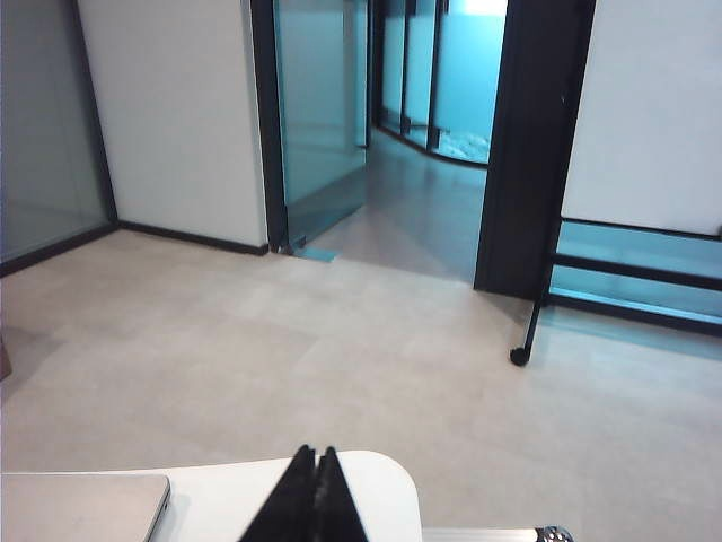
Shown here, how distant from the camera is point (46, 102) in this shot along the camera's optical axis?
246.5cm

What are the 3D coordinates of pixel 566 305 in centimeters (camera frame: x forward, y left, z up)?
(217.7, -84.3, -15.3)

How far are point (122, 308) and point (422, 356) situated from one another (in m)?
1.243

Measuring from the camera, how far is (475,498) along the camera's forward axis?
127.0 centimetres

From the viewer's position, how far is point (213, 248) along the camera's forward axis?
2723mm

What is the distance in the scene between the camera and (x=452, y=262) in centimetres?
262.0

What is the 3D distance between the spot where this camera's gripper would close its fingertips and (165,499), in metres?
0.360

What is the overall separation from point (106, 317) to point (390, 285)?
1.192 meters

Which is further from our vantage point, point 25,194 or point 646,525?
point 25,194

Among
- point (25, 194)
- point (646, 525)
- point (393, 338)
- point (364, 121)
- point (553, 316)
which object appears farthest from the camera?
point (364, 121)

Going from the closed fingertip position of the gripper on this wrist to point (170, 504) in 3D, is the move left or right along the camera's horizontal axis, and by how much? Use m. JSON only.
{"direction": "left", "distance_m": 0.148}

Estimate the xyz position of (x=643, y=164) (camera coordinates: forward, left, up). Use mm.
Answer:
(1619, -866, 330)

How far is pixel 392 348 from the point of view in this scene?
6.152 feet

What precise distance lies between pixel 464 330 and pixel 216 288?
1.109 m

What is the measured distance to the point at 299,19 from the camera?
2.393 metres

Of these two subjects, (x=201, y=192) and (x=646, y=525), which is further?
(x=201, y=192)

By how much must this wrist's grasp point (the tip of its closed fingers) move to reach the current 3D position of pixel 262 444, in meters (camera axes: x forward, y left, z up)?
(1.328, 0.283, -0.447)

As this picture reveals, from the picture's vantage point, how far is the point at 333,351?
1.845 meters

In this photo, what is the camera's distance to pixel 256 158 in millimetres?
2462

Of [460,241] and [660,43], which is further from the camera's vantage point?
[460,241]

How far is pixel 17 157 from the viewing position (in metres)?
2.379

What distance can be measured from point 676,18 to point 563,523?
1.378m

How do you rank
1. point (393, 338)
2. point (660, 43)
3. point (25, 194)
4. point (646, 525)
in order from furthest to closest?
1. point (25, 194)
2. point (393, 338)
3. point (660, 43)
4. point (646, 525)

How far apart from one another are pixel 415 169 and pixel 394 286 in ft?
7.554

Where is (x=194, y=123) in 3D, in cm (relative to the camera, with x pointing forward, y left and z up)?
(249.6, 83.9, 70.6)

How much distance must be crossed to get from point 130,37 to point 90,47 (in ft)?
0.919

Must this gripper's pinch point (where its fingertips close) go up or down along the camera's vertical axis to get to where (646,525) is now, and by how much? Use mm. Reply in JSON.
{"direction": "down", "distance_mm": 564}
